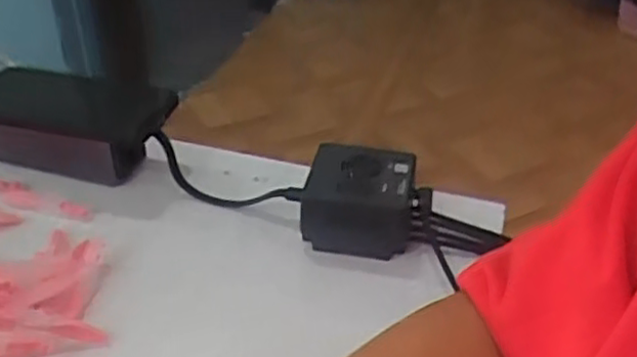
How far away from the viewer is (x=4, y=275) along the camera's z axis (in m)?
0.467

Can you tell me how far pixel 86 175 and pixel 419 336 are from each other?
1.138ft

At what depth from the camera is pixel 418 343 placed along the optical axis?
0.347 m

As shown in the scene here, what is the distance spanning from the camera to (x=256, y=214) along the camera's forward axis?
558 mm

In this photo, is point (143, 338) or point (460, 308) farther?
point (143, 338)

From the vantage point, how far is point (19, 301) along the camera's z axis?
45.3 cm

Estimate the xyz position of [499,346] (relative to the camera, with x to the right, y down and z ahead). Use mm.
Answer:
(89, 82, 344)

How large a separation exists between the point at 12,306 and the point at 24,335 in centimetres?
2.3

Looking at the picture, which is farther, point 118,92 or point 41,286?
point 118,92

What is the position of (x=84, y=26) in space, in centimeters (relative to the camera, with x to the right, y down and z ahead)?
(-35.2, -23.0, 110.8)

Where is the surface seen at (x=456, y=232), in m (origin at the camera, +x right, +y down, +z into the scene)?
(0.107, 0.042, 0.551)

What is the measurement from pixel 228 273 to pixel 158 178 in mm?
130

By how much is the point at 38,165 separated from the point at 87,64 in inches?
27.91

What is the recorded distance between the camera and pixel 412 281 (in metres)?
0.517

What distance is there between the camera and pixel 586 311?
0.289 m

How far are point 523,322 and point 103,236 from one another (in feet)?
1.066

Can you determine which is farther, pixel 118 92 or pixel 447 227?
pixel 118 92

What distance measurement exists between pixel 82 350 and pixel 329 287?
16.7cm

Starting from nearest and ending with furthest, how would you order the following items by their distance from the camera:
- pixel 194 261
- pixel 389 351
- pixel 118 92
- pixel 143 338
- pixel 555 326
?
pixel 555 326, pixel 389 351, pixel 143 338, pixel 194 261, pixel 118 92

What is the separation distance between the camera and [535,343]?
317 millimetres

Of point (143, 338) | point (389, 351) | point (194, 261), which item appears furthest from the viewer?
point (194, 261)

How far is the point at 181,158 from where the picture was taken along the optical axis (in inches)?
24.06

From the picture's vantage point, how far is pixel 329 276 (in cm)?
51.5
